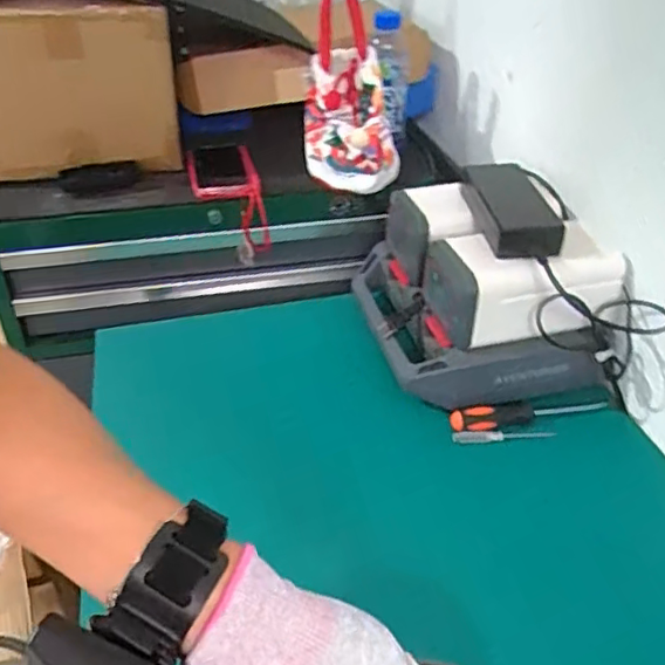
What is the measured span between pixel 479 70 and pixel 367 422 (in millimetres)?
569

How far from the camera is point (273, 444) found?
1.08 meters

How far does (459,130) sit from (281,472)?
2.067 feet

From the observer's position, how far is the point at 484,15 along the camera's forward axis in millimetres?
1132

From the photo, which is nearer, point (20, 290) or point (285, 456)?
point (20, 290)

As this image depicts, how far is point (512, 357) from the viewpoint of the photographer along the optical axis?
746mm

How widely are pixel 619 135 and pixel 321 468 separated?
70.4 centimetres

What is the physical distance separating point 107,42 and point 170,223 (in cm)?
23.8

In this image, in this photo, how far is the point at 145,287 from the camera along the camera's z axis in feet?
3.23

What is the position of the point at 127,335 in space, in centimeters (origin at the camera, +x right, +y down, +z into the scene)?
(-29.0, 0.4, 94.8)

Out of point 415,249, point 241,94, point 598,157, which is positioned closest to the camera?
point 415,249

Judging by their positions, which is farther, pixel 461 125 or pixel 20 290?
pixel 461 125

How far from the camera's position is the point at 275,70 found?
974mm

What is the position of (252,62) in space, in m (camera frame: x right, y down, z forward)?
(-0.116, -0.391, 0.967)

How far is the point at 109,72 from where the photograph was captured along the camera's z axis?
0.86 m

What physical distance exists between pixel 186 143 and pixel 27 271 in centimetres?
30.1

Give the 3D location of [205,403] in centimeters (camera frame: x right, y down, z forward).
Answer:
(-19.6, 10.9, 104.2)

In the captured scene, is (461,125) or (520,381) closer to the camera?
(520,381)

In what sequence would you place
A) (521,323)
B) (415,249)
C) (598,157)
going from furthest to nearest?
(598,157) > (415,249) > (521,323)

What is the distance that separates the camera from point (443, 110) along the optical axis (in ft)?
3.82

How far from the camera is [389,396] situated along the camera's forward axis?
104.7 centimetres

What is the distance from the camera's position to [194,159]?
1.03m

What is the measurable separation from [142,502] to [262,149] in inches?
36.55
